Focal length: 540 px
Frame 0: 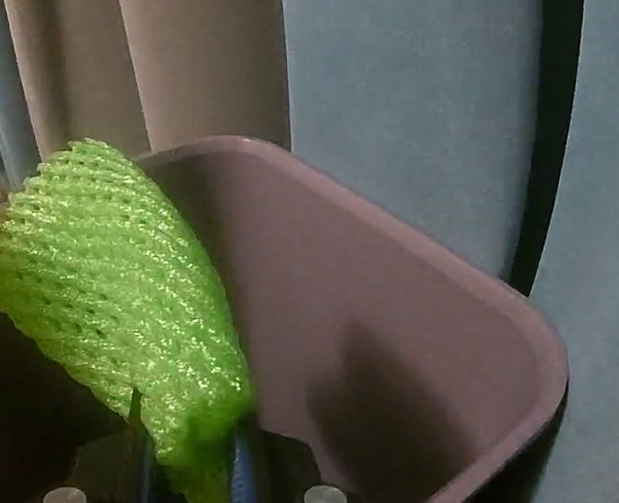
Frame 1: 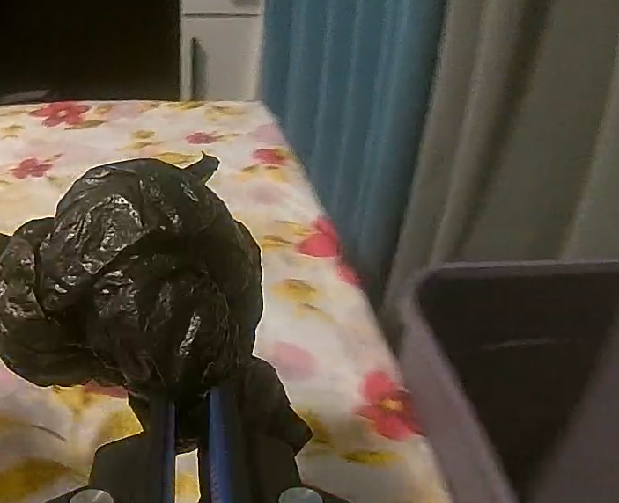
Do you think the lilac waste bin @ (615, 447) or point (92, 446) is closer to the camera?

Point (92, 446)

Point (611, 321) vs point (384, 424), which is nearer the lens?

Point (384, 424)

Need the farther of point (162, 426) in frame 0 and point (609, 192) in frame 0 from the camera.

Point (609, 192) in frame 0

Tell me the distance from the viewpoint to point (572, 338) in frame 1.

14.3 inches

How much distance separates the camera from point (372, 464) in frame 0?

11.5 inches

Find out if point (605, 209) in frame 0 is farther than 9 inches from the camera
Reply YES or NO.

NO

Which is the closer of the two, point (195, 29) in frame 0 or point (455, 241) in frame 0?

Point (455, 241) in frame 0

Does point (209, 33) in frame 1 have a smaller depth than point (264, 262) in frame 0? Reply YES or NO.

NO

